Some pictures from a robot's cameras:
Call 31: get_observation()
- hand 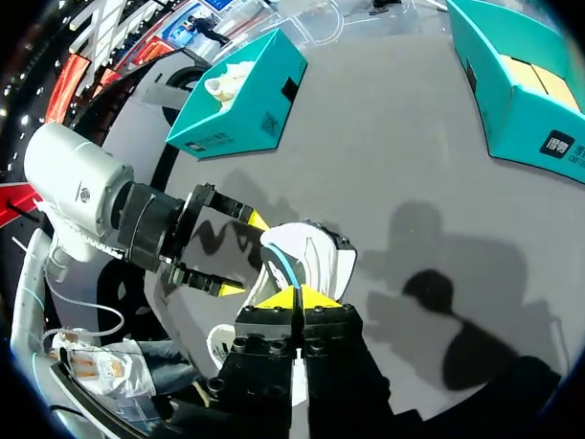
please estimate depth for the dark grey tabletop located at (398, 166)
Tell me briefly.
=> Somewhere near 260 mm.
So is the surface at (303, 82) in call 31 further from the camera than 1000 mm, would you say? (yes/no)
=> no
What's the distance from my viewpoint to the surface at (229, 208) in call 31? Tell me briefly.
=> Depth: 236 mm.
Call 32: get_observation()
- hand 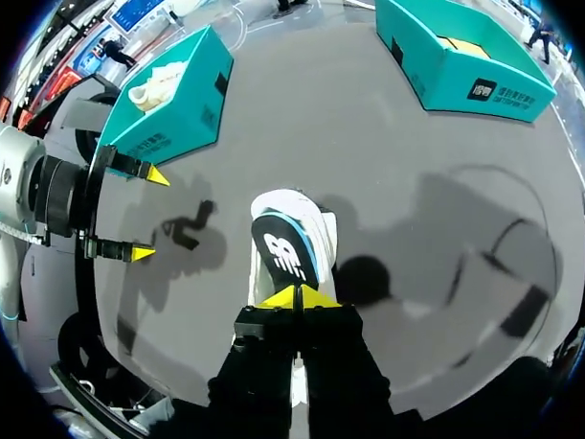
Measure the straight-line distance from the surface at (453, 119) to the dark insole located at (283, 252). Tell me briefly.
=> About 365 mm apart.
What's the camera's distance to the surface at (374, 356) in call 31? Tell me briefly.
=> 216 mm or so.
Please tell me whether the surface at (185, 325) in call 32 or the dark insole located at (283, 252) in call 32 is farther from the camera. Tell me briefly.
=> My answer is the surface at (185, 325) in call 32.
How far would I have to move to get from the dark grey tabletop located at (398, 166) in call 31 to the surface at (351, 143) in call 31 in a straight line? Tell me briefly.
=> Just about 91 mm.
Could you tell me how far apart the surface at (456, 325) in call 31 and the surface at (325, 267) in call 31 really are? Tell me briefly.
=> 194 mm
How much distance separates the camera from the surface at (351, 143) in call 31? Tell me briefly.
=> It's about 312 mm away.
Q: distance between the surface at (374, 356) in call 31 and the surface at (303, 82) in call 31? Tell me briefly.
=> Somewhere around 573 mm.
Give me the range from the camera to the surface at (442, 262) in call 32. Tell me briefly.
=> Around 224 mm.
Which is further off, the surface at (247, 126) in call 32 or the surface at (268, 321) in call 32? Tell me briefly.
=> Probably the surface at (247, 126) in call 32.
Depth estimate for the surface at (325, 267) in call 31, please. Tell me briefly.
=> Roughly 217 mm.
